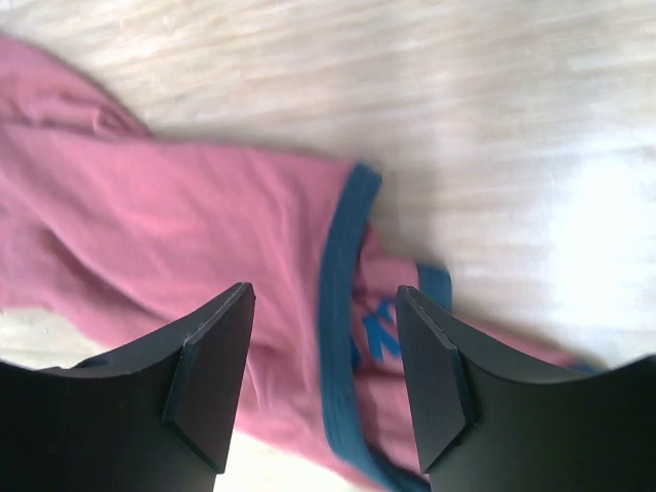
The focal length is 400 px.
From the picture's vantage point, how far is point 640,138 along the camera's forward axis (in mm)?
164

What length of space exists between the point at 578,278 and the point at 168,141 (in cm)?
22.9

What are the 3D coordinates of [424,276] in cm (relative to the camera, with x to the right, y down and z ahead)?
(4.8, 1.5, 20.1)

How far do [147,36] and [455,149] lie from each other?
0.180 metres

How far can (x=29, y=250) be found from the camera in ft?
0.974

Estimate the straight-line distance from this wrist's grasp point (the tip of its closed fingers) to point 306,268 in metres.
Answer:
0.081

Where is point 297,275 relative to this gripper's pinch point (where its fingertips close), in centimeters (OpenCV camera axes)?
(-1.5, -0.1, 8.1)

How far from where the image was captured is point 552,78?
0.551 ft

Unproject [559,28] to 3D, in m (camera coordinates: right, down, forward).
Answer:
(0.094, -0.089, 0.163)

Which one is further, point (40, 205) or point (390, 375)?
point (40, 205)

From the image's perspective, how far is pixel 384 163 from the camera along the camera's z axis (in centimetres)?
19.9

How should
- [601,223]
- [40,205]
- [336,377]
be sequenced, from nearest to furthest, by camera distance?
[601,223], [336,377], [40,205]

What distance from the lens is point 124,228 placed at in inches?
10.47

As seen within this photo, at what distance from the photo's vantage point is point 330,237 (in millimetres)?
208

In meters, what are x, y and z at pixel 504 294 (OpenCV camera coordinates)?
(0.086, 0.024, 0.196)

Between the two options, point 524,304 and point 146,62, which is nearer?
point 524,304

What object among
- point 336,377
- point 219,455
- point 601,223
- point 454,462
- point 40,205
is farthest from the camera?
point 40,205

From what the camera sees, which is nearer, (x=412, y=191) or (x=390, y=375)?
(x=412, y=191)

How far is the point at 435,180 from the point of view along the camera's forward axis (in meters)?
0.194

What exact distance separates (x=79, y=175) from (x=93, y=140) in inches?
1.20

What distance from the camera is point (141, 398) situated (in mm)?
62

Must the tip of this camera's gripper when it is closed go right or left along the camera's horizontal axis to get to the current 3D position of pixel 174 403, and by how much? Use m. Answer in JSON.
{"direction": "left", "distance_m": 0.026}

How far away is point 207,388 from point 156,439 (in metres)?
0.026

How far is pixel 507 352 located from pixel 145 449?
0.233 feet

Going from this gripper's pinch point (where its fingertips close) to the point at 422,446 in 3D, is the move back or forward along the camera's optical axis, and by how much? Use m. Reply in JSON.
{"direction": "back", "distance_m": 0.045}

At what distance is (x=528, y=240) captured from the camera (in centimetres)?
18.7

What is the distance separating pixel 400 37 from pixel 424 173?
0.063m
